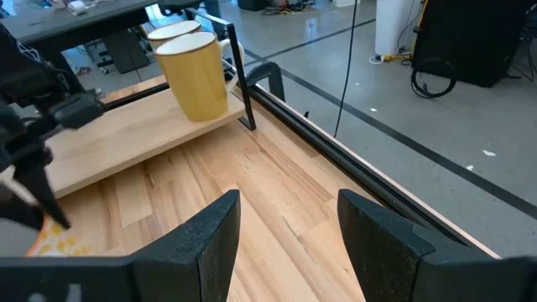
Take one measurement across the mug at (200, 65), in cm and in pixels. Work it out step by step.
Physical size ≈ 13.2 cm
Edge pixels: (187, 34), (221, 113)
Size in pixels = √((221 − 187)² + (113 − 34)²) = 86 px
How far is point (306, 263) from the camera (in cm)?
28.8
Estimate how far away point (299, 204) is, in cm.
35.0
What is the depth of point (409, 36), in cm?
246.7
